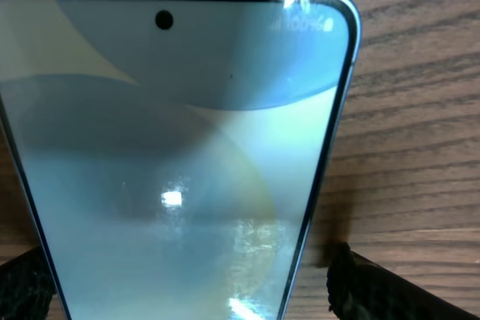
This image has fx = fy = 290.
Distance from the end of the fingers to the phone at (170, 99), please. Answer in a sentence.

The fingertips are 5.7 cm from the phone.

